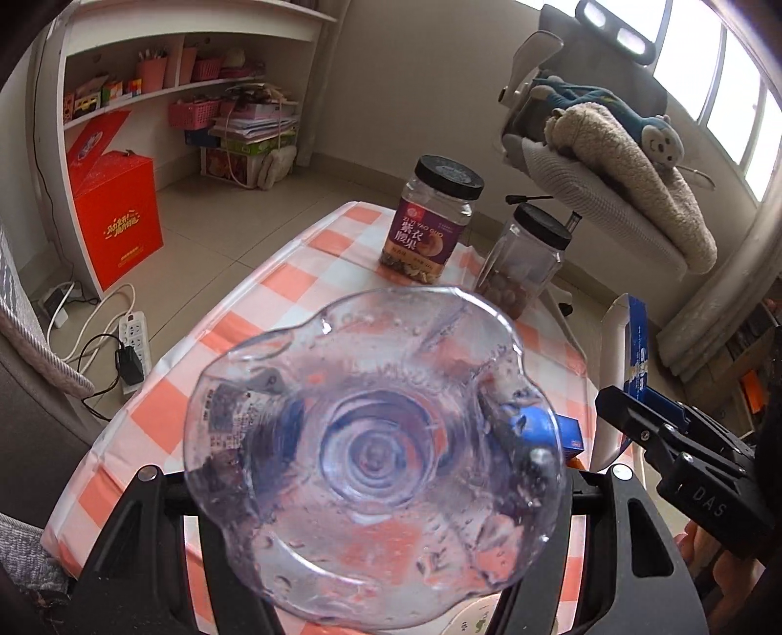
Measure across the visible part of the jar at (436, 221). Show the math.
Physical size ~ 8.8 cm
Endpoints: (399, 203), (461, 233)
Apparent size = sqrt((461 - 399)**2 + (233 - 203)**2) = 69 px
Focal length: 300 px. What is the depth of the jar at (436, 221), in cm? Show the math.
Distance = focal length * physical size / apparent size = 300 * 8.8 / 69 = 38.3 cm
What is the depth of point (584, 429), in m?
0.33
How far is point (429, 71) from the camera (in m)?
0.85
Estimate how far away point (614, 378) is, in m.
0.13
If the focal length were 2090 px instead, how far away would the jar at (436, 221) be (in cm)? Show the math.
Distance = focal length * physical size / apparent size = 2090 * 8.8 / 69 = 266.6 cm
